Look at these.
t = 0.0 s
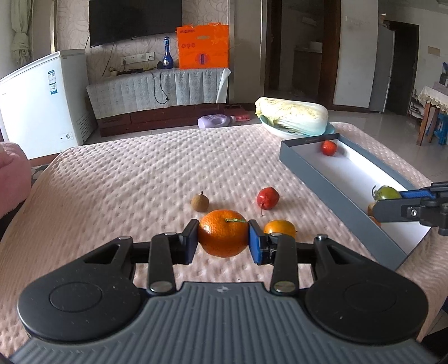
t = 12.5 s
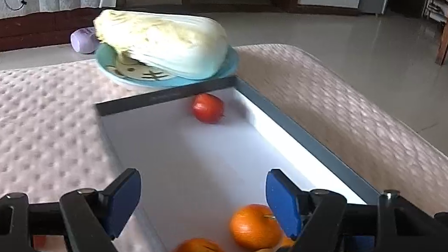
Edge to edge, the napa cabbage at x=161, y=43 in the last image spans 7.6 cm.
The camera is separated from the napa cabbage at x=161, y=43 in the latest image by 41.7 cm.
